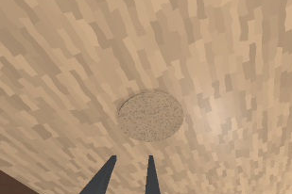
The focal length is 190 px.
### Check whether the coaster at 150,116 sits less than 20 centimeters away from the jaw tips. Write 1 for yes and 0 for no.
1

